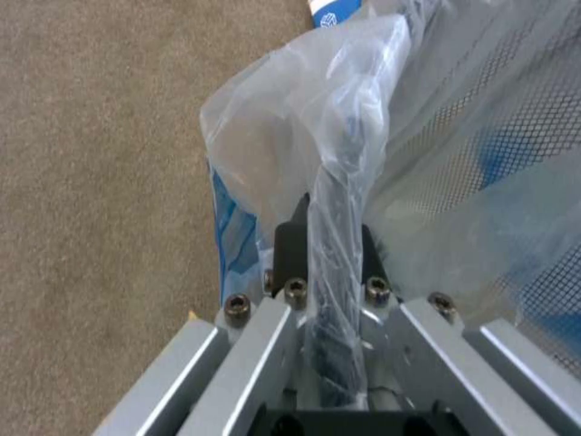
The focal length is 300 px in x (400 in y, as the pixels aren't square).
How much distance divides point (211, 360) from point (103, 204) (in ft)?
0.957

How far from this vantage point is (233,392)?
66 millimetres

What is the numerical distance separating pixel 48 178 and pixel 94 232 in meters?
0.060

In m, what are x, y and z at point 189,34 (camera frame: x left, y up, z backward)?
(0.133, 0.184, -0.386)

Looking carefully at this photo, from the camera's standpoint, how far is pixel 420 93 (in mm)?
179

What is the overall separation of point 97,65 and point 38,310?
0.674 feet

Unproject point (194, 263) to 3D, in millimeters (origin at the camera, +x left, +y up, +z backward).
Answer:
(108, -36, -334)

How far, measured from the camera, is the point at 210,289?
0.335m

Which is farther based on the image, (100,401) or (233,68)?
(233,68)

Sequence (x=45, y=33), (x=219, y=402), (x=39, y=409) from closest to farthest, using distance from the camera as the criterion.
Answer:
(x=219, y=402)
(x=39, y=409)
(x=45, y=33)

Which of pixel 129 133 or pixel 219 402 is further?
pixel 129 133

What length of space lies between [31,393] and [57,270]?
0.082 m

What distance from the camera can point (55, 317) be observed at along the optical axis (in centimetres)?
27.6

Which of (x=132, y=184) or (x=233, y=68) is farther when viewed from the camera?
(x=233, y=68)

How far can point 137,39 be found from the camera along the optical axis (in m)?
0.358

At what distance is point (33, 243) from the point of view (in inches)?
11.04

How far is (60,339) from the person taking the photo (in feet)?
0.900

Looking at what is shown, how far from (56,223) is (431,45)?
0.344 meters

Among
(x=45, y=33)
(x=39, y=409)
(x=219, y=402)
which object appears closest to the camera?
(x=219, y=402)

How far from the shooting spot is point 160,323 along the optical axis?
309mm

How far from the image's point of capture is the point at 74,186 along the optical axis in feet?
0.992

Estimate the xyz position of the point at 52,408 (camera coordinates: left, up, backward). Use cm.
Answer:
(21.4, -12.7, -26.3)
